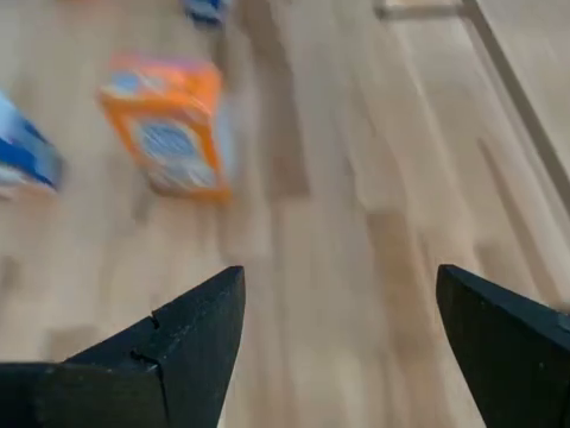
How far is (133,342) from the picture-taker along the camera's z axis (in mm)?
66

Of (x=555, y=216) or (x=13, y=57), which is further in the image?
(x=13, y=57)

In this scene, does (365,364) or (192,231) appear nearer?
(365,364)

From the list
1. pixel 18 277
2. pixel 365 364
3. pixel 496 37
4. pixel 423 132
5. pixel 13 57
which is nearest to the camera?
pixel 496 37

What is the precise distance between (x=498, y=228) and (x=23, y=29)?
0.565m

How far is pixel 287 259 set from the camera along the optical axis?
0.330 m

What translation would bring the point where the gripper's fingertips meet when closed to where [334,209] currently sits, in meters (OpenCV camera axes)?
(0.028, -0.022, 0.244)

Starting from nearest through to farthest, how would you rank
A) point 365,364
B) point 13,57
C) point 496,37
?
point 496,37
point 365,364
point 13,57

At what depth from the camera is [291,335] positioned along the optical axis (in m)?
0.301

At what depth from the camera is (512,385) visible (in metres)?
0.069

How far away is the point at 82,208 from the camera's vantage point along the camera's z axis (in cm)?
35.6

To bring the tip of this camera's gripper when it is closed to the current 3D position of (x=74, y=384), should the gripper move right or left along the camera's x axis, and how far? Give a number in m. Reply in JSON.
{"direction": "left", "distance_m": 0.041}

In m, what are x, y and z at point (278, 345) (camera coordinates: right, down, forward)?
(-0.004, 0.101, 0.298)

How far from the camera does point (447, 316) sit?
0.096 meters

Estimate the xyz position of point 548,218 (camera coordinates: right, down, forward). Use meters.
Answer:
(0.247, 0.004, 0.344)

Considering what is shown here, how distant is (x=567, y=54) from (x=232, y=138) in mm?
282

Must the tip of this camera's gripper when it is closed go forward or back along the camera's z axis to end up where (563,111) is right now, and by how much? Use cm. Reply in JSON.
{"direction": "forward", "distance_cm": 10.3}

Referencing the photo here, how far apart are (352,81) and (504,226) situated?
8.65 inches

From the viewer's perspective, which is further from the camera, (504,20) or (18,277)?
(18,277)

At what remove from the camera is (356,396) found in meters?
0.280

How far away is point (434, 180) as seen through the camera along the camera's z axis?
364 mm

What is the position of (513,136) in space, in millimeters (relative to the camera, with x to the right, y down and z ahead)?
(240, -82, 388)

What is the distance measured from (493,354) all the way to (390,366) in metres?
0.233

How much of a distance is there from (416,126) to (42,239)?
0.367 meters

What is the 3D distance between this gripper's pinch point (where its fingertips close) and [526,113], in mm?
183

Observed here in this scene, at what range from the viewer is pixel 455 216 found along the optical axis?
346mm

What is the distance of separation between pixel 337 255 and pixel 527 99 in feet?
0.597
